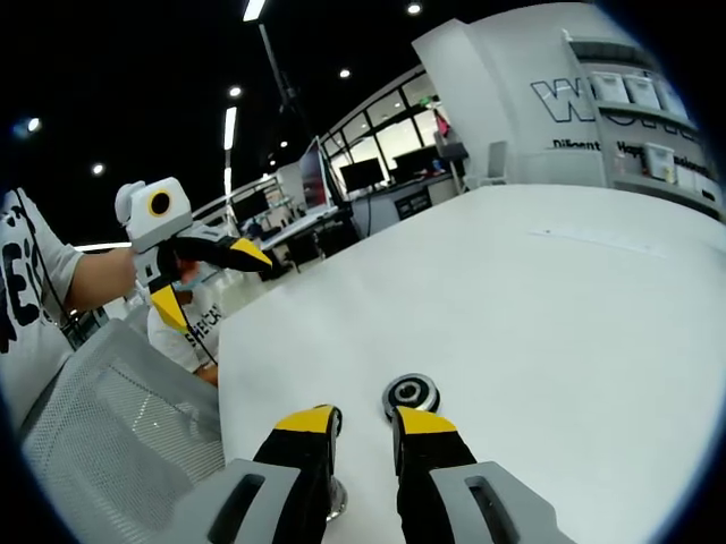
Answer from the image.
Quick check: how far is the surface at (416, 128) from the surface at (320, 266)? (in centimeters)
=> 339.0 cm.
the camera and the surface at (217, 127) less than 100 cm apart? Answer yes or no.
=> No.
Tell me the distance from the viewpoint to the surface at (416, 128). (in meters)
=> 2.904 m.
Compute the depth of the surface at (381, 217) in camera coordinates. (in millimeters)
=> 2093 mm.
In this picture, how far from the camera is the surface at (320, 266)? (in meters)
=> 0.614 m.
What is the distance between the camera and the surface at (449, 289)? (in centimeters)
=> 30.5 cm.
